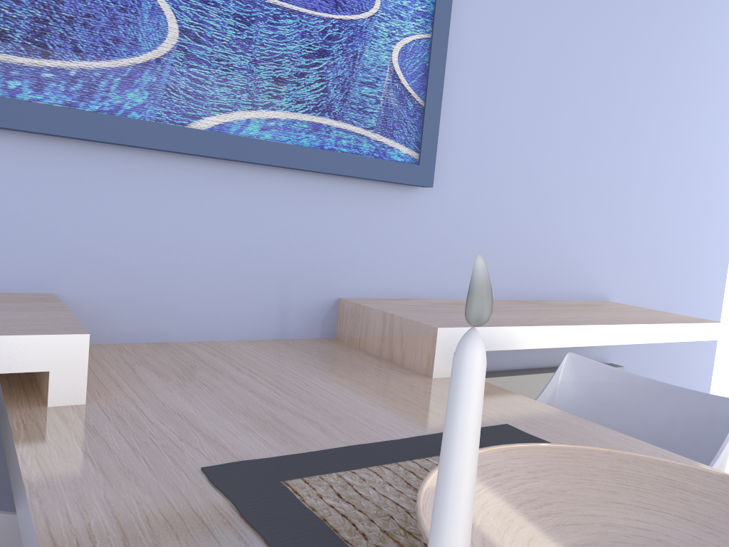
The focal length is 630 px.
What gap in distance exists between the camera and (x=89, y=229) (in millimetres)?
1477

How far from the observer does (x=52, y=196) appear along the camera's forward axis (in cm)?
143

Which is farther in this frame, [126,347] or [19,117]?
[126,347]

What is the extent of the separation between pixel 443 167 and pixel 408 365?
0.74 meters

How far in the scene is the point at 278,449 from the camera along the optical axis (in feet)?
3.14

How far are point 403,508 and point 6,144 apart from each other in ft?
3.79

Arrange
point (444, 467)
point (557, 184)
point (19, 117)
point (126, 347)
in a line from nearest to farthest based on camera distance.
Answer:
point (444, 467) < point (19, 117) < point (126, 347) < point (557, 184)

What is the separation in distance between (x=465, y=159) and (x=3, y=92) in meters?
1.33

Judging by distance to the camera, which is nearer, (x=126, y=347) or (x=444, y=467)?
(x=444, y=467)

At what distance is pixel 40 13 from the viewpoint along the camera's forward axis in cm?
131

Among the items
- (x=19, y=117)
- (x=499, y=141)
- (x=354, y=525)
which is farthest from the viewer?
(x=499, y=141)

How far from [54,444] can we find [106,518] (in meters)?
0.25

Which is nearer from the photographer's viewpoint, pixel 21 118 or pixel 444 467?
pixel 444 467

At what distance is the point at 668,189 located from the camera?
8.89ft

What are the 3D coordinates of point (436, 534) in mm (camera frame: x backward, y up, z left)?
(-312, -129, -35)

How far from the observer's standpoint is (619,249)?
257cm

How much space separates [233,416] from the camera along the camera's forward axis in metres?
1.09

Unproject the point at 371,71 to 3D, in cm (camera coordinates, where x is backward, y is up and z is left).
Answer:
(-176, 56, -2)

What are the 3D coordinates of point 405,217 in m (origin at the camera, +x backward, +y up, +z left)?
(-1.97, 0.17, -0.13)

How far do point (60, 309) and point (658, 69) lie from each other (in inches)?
94.7

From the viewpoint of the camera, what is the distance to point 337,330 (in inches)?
73.8

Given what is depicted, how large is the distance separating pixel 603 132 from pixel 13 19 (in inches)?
78.6

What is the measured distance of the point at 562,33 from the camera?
2243 millimetres
